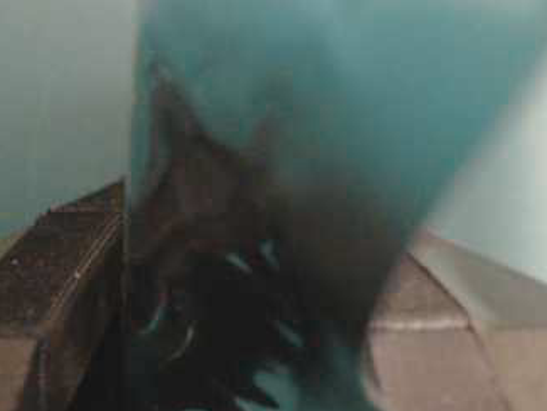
Depth estimate for pixel <470, 209>, please. [cm]
18.8 cm.
I need to know if pixel <39, 309> is closer than 20 cm to the camera. True or false?
True.
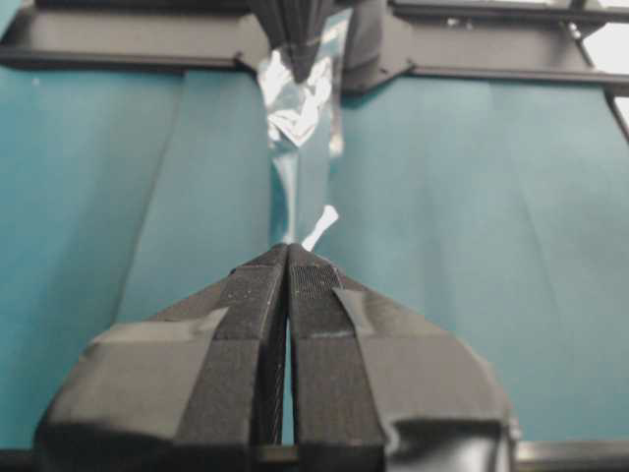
Depth estimate for pixel <624, 174>, please. [cm]
60.7 cm.
I need to know if pixel <600, 68> is closer than 34 cm to the camera. True or false?
False.
